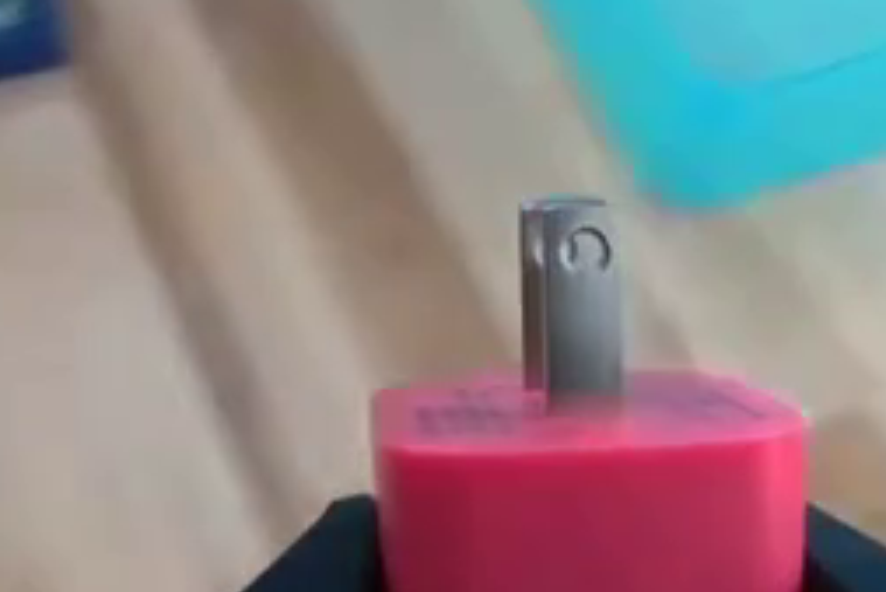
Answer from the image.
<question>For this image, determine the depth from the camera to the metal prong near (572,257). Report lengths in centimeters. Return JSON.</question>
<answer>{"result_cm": 9.2}</answer>
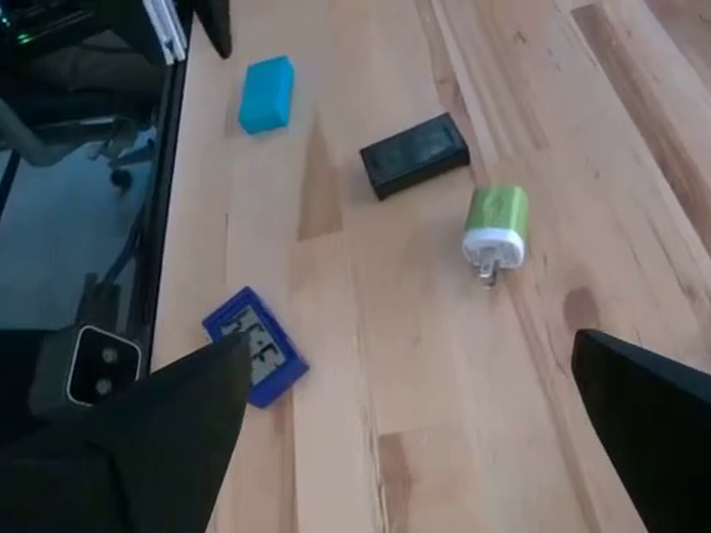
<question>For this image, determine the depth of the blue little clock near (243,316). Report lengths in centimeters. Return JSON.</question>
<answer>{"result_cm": 27.8}</answer>
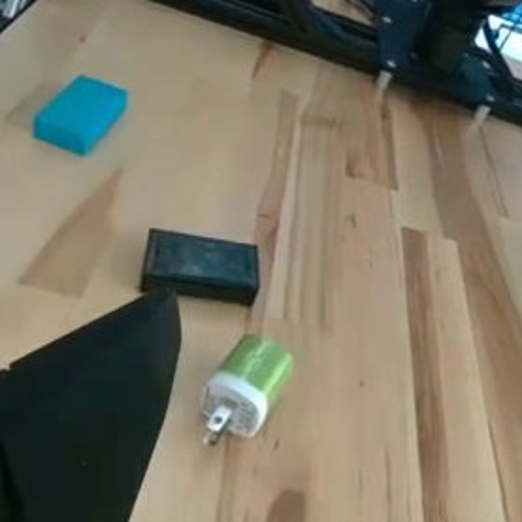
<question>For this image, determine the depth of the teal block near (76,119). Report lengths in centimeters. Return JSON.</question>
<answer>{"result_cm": 38.2}</answer>
